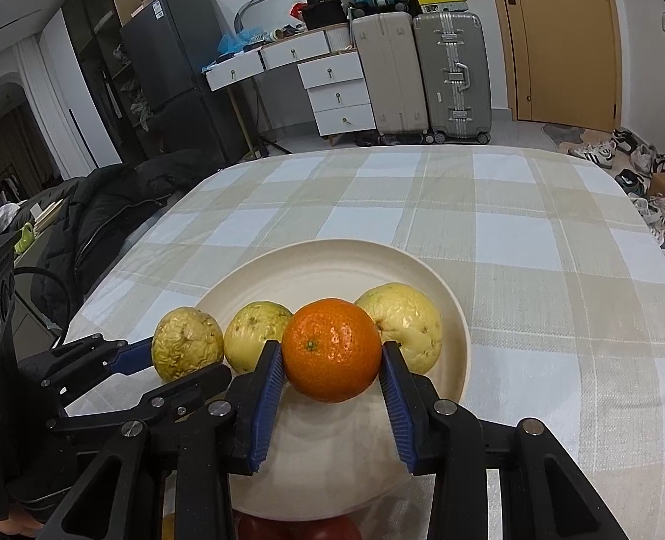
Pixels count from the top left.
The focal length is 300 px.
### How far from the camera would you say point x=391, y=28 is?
113.1 centimeters

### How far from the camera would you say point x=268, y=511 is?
10.2 centimeters

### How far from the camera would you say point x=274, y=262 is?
24.1 centimeters

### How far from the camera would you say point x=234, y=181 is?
47.1 centimeters

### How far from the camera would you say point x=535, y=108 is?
151.3 centimeters

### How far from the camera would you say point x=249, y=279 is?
23.8 centimeters

